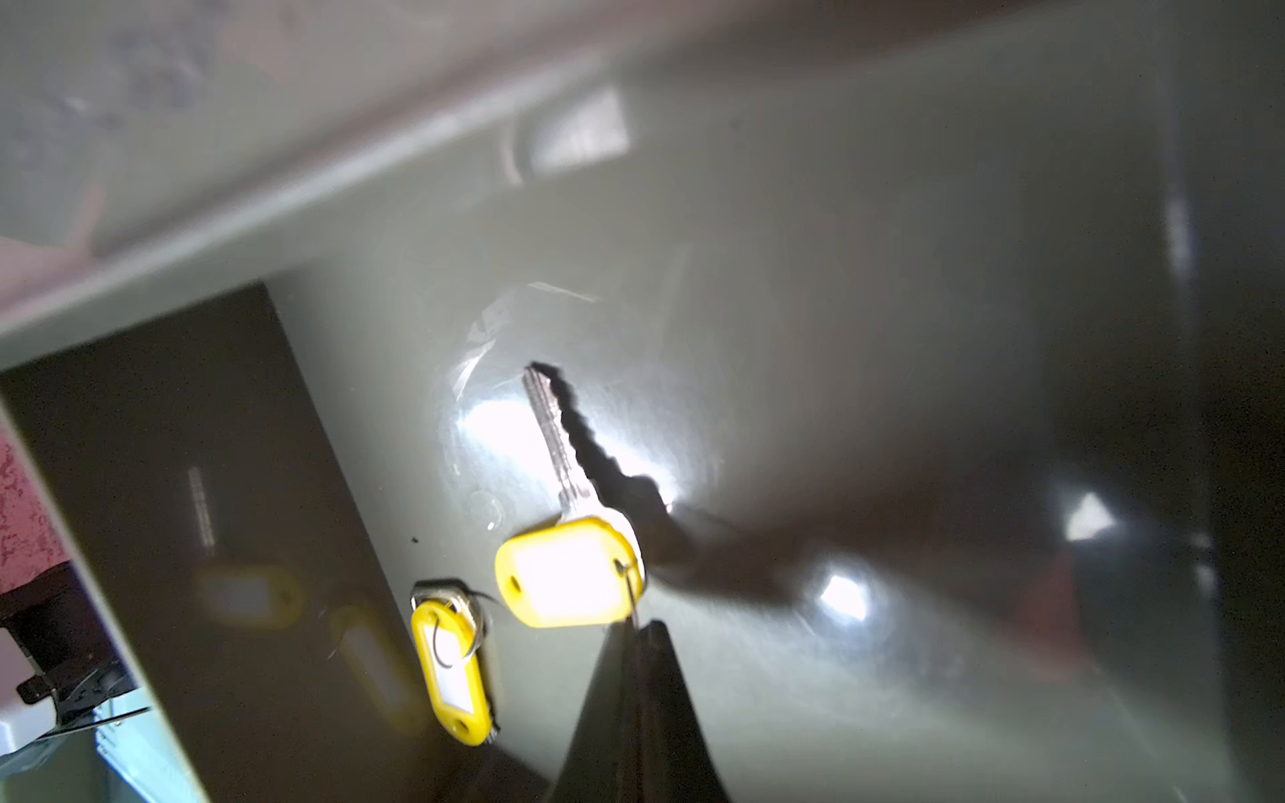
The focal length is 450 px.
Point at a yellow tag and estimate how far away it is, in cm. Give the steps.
Pixel: (559, 575)
Opposite edges: (555, 526), (582, 624)
Span in pixels = sqrt((582 - 555)^2 + (624 - 526)^2) = 102 px
Physical span: about 2.4 cm
Depth = focal length * physical span / span in pixels = 450 * 2.4 / 102 = 10.6 cm
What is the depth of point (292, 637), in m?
0.119
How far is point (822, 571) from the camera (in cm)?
9.3
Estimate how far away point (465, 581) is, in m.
0.132
